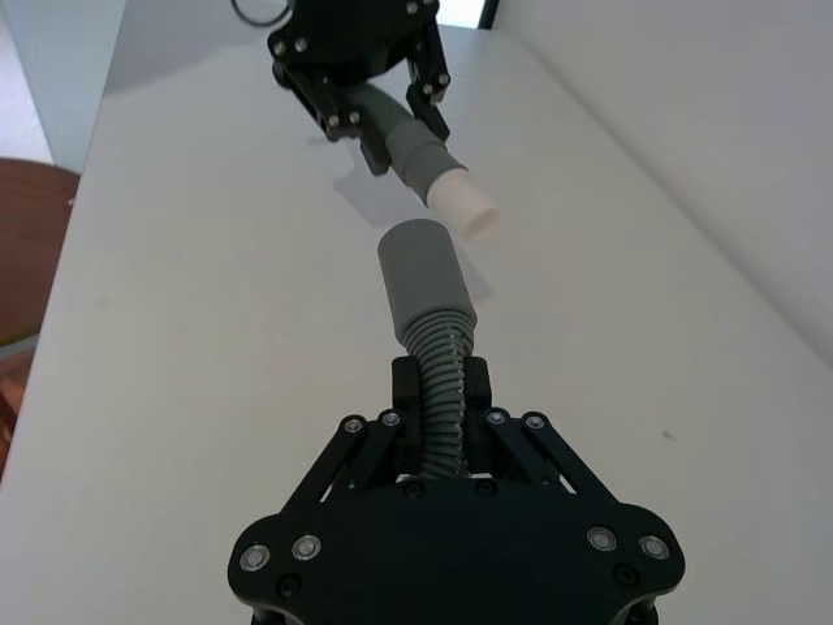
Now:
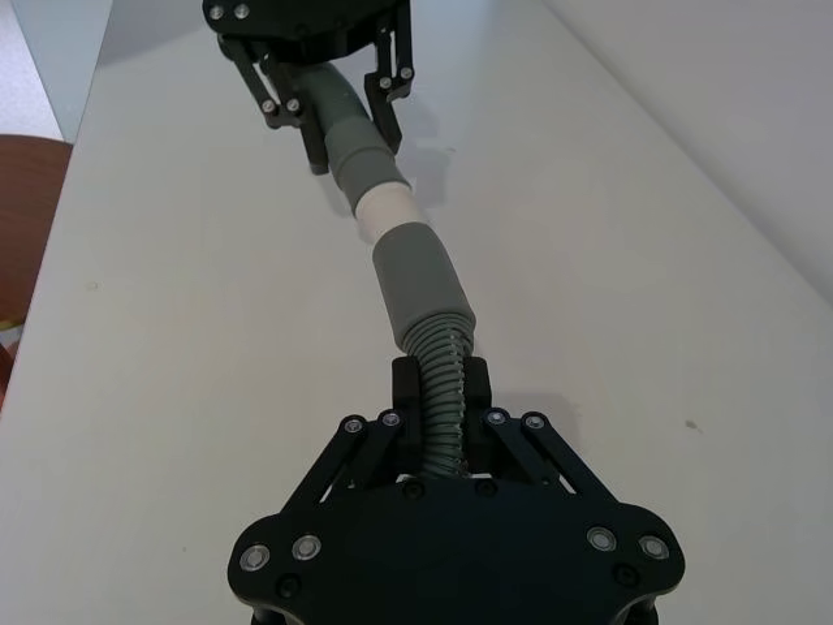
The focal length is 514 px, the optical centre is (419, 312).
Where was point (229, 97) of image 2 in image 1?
[235, 125]
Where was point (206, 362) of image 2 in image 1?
[218, 374]
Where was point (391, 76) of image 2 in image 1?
moved
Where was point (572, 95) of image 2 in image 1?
[557, 134]
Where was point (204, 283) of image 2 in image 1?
[215, 299]
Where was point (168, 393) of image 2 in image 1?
[181, 403]
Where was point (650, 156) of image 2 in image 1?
[631, 191]
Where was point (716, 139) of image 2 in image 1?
[690, 178]
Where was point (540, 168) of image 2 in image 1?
[531, 199]
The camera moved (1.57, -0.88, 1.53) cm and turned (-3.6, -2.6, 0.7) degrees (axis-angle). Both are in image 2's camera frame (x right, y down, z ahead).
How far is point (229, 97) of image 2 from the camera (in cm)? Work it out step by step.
In image 1: (235, 125)
Lens distortion: small
With the camera's turn undone = (235, 125) rotated by (3.6, 2.6, -0.7) degrees = (254, 93)
Disparity in x = 254 - 229 = 25 px
Pixels from centre = 254 - 419 = -165 px
Depth = (focal length * move right - pixels from centre * move ahead) / disparity = (514 * 1.57 - (-165) * 1.53) / 25 = (806.98 - (-252.45)) / 25 = 1059.43 / 25 = 42.4 cm
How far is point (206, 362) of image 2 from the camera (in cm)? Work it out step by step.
In image 1: (218, 374)
Lens distortion: small
With the camera's turn undone = (218, 374) rotated by (3.6, 2.6, -0.7) degrees = (246, 343)
Disparity in x = 246 - 206 = 40 px
Pixels from centre = 246 - 419 = -173 px
Depth = (focal length * move right - pixels from centre * move ahead) / disparity = (514 * 1.57 - (-173) * 1.53) / 40 = (806.98 - (-264.69)) / 40 = 1071.67 / 40 = 26.8 cm
